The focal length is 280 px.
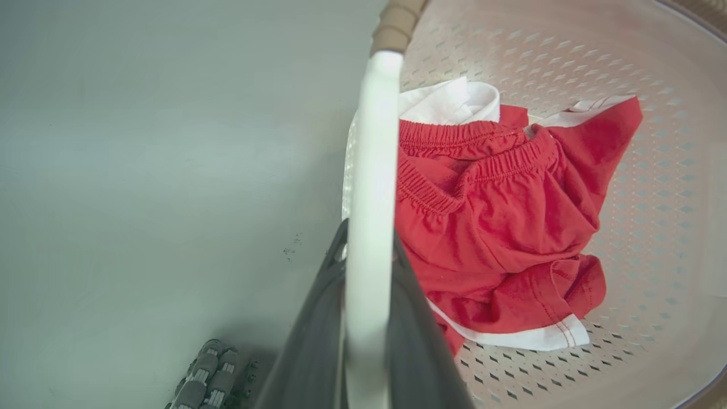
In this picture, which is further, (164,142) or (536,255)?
(164,142)

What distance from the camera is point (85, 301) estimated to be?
29.5 cm

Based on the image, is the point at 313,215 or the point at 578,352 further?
the point at 313,215

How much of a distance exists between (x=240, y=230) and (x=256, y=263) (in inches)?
1.83

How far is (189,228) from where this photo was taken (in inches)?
12.46

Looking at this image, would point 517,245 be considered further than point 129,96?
No

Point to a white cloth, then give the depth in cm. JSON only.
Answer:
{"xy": [448, 103], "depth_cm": 20.0}

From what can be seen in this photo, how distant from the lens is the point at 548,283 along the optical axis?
0.651 feet

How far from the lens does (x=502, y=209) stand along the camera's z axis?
0.620ft

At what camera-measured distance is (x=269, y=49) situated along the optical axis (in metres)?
0.324

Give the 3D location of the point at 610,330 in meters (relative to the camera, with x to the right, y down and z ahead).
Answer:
(0.205, 0.094, 0.222)

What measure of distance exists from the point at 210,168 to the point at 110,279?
0.167m

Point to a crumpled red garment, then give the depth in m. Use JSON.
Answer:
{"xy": [489, 226], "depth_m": 0.191}

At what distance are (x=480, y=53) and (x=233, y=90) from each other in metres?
0.271

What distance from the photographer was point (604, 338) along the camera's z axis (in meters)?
0.216

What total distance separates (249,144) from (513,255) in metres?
0.301

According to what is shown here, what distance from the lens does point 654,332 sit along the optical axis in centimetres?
21.1

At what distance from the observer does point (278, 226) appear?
0.350m

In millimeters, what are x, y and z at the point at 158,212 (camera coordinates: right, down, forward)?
(-232, -7, 305)
